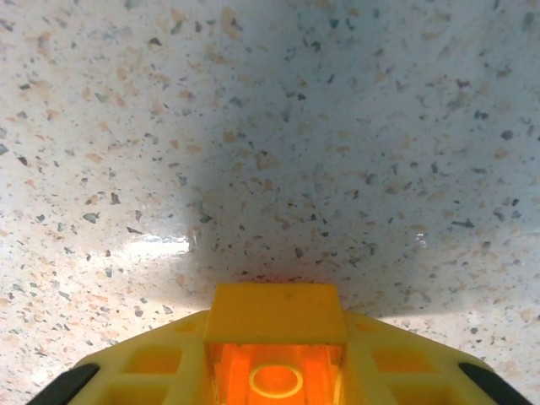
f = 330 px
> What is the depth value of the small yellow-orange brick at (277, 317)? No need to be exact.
Depth: 8cm.
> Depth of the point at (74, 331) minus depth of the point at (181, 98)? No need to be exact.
The point at (74, 331) is 4cm farther back.
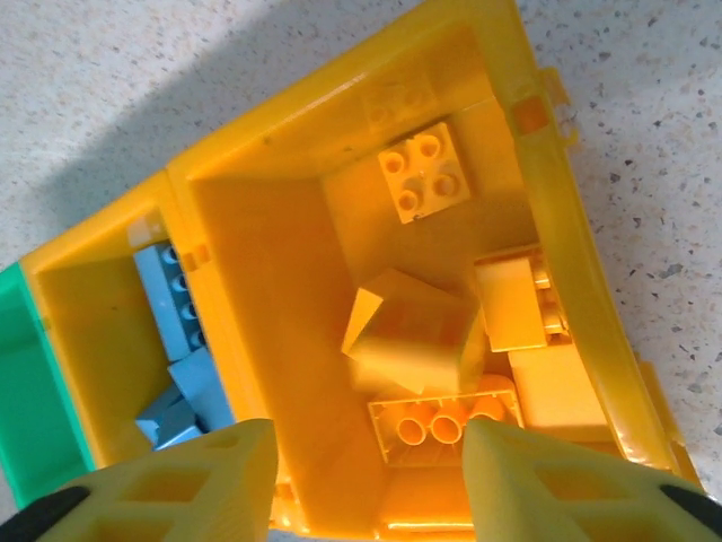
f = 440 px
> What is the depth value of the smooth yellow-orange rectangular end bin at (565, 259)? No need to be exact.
Depth: 10cm.
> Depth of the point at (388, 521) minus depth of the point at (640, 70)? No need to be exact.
The point at (388, 521) is 3cm farther back.
